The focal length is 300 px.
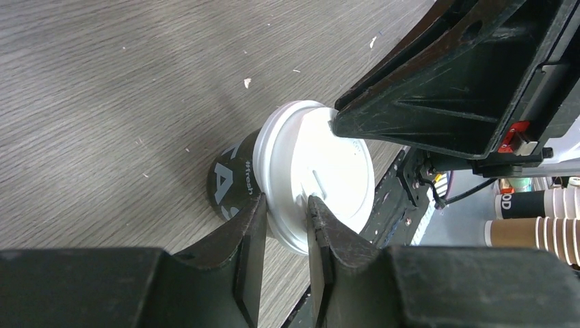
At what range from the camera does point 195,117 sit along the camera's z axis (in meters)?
0.225

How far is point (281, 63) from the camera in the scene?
0.290 m

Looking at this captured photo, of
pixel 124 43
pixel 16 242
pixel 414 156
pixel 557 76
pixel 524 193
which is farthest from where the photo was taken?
pixel 524 193

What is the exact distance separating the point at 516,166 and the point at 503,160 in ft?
0.064

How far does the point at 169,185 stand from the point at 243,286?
14.8 centimetres

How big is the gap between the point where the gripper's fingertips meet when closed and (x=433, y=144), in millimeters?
86

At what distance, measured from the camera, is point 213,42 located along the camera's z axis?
24.1 centimetres

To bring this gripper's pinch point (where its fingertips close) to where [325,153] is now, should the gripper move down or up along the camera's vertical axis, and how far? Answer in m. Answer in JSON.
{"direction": "up", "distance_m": 0.025}

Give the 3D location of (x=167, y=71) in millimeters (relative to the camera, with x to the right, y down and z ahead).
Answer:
(-88, -69, 213)

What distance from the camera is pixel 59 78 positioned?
0.170m

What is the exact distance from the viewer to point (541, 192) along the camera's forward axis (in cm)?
66.0

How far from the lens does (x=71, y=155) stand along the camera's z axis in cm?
17.1

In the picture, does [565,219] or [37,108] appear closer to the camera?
[37,108]

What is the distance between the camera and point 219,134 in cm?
23.7

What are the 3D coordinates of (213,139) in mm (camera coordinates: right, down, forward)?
(-60, -21, 233)

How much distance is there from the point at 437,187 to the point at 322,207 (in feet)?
1.431

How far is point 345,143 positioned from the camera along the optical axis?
0.179 metres

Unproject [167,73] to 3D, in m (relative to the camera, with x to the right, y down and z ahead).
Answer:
(-0.089, -0.067, 0.213)

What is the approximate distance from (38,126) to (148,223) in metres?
0.082

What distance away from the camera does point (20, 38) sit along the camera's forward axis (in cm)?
16.1

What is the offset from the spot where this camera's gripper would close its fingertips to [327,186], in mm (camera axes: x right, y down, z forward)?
(24, -6, 16)

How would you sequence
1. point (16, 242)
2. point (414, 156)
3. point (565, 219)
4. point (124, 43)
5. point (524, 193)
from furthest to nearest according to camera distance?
point (524, 193)
point (565, 219)
point (414, 156)
point (124, 43)
point (16, 242)

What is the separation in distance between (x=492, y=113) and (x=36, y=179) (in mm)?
238

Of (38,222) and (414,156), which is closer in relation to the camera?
(38,222)

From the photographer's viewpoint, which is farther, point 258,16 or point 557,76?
point 258,16

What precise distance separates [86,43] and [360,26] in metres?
0.322

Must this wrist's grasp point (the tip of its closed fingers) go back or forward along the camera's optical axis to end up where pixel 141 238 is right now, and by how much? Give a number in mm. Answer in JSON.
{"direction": "forward", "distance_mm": 43}
